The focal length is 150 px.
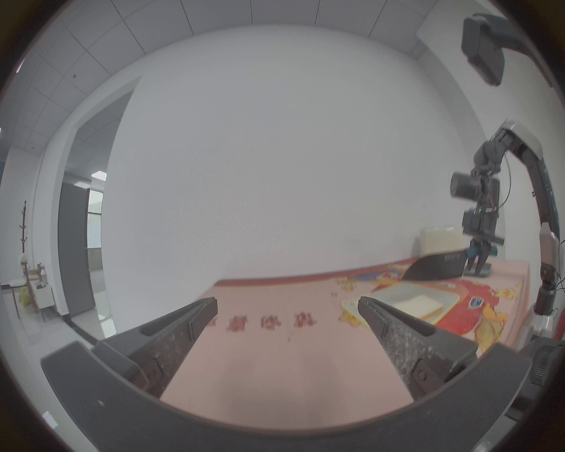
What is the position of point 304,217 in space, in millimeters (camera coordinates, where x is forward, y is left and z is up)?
(665, -97, 35)

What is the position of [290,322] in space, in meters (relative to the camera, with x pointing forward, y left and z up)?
(0.286, -0.017, -0.200)

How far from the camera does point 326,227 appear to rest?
666 millimetres

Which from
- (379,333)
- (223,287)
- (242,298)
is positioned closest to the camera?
(379,333)

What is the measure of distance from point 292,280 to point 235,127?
753 mm

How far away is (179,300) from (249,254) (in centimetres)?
42.3

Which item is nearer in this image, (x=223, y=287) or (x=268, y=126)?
(x=223, y=287)

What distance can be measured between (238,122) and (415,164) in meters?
1.04

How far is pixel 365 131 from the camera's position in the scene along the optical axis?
710 mm

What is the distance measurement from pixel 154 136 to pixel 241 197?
0.64 metres

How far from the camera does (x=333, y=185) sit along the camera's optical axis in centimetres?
68.1

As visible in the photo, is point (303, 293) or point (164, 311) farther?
point (164, 311)

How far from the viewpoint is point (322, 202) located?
67.4 cm

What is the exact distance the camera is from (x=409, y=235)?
683 millimetres

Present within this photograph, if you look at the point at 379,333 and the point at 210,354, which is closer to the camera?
the point at 379,333

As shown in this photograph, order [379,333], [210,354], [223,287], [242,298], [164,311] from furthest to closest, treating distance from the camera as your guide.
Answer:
[164,311], [223,287], [242,298], [210,354], [379,333]

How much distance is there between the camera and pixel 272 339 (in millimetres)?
233

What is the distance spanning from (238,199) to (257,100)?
21.28 inches

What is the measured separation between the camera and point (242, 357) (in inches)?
7.31

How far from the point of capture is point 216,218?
0.65 m

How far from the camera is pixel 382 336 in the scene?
0.06 metres

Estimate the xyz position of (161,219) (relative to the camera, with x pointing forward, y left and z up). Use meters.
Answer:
(0.631, 0.592, 0.030)

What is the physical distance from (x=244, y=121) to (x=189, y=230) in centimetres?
58.9
